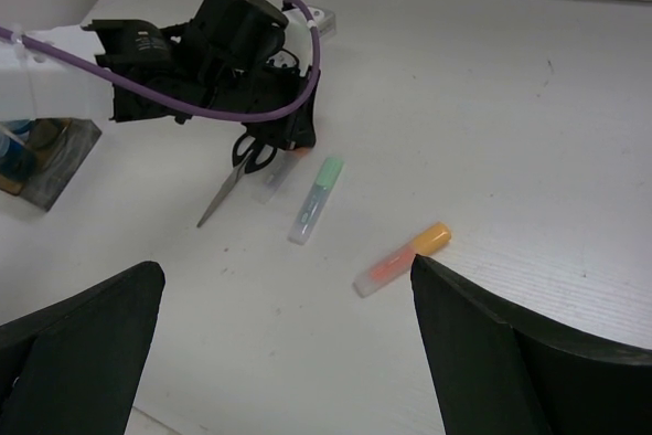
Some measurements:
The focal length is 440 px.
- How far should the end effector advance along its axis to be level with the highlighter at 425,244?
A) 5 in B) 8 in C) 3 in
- B
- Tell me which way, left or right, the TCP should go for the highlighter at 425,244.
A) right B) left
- A
